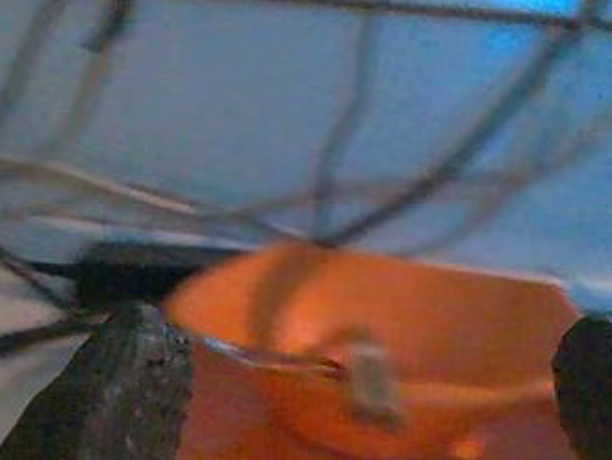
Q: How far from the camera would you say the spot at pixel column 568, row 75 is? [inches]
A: 18.1 inches
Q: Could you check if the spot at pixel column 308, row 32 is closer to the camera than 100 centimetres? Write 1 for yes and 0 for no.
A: 1
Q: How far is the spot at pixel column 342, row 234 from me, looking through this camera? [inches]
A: 19.8 inches
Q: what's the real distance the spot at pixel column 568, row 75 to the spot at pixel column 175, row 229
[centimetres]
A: 26.8 centimetres
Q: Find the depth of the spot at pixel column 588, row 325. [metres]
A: 0.099 metres
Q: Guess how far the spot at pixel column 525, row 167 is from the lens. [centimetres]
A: 47.9 centimetres
